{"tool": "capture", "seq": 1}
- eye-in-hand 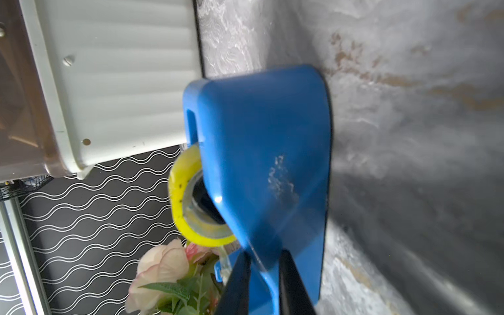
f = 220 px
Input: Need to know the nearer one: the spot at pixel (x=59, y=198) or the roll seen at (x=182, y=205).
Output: the roll seen at (x=182, y=205)
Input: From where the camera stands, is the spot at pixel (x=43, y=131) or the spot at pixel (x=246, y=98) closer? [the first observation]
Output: the spot at pixel (x=246, y=98)
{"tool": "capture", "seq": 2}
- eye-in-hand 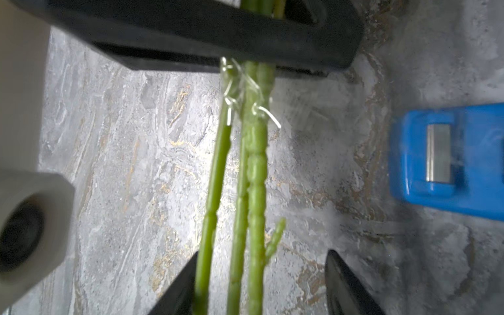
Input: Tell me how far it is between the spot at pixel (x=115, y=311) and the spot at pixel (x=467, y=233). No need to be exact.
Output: 273 millimeters
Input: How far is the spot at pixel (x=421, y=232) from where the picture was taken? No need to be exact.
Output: 130 millimeters
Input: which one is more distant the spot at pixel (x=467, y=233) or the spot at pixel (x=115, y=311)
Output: the spot at pixel (x=115, y=311)
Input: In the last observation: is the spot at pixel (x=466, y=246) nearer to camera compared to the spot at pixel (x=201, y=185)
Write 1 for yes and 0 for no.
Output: 1
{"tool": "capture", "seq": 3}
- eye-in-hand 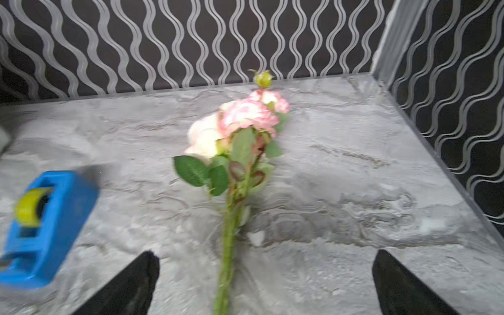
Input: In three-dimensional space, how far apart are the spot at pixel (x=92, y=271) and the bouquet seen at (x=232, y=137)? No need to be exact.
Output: 218 millimeters
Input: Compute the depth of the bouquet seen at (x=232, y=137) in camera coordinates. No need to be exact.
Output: 292 millimeters
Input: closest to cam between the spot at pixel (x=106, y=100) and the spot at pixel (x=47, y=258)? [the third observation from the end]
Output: the spot at pixel (x=106, y=100)
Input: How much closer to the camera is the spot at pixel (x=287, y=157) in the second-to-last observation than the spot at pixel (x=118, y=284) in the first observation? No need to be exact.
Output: 556 millimeters
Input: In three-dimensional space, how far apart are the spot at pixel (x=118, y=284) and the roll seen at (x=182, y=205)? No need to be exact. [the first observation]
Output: 799 millimeters
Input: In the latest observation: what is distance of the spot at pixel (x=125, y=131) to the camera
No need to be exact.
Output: 414 millimeters
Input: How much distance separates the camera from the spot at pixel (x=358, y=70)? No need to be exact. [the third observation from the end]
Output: 67 millimeters
